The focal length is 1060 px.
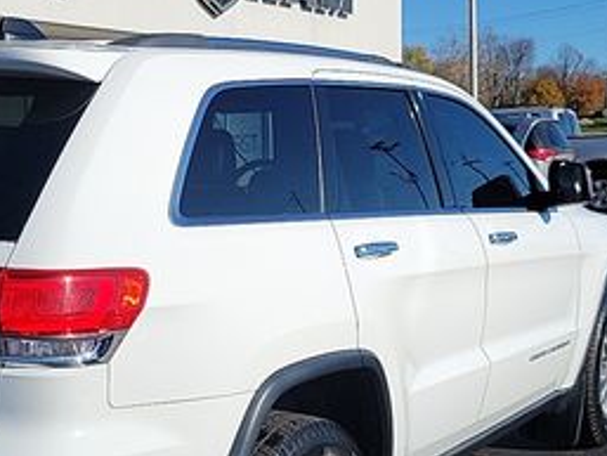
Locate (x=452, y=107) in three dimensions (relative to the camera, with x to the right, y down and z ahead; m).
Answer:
(0.60, -0.48, 4.34)

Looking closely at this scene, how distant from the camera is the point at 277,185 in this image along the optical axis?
3.09 m

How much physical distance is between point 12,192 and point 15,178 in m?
0.04

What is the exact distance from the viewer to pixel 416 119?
13.0 feet

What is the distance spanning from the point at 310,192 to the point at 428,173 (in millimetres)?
849

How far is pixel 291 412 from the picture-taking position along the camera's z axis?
3074mm

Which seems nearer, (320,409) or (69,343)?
(69,343)

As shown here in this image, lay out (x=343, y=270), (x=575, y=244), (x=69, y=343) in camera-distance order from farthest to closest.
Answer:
1. (x=575, y=244)
2. (x=343, y=270)
3. (x=69, y=343)

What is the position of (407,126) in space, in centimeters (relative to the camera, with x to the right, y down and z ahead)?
(37, -37, 389)

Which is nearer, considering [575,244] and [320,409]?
[320,409]

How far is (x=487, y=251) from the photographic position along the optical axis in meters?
4.02

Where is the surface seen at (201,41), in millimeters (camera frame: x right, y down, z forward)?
(-305, -556, 3170)

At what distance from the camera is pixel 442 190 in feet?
13.0

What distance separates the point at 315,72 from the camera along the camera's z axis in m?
3.43

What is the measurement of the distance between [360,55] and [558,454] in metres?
2.52

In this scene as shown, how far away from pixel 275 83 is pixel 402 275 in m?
0.73

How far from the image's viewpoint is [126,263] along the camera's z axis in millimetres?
2412

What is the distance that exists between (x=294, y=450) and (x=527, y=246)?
1909 millimetres

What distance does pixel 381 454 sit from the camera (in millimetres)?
3350

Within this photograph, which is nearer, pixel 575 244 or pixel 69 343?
pixel 69 343

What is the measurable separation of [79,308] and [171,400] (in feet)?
1.10

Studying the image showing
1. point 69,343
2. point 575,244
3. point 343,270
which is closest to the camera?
point 69,343

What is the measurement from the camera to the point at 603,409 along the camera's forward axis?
536 centimetres
